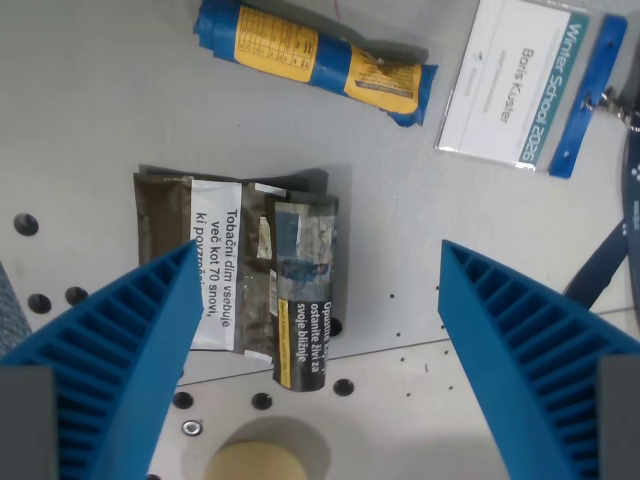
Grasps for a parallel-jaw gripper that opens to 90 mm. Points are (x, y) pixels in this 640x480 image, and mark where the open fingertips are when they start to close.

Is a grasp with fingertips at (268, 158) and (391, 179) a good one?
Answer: No

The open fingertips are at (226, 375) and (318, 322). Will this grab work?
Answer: No

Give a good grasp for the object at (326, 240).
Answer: [[252, 280], [346, 286]]

